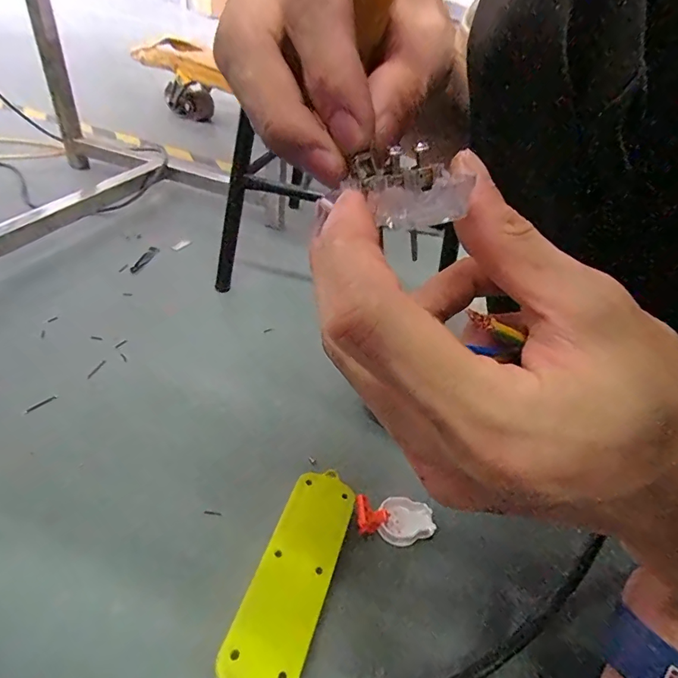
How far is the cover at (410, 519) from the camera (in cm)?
40.9
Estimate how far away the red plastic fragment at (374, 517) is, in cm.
39.6
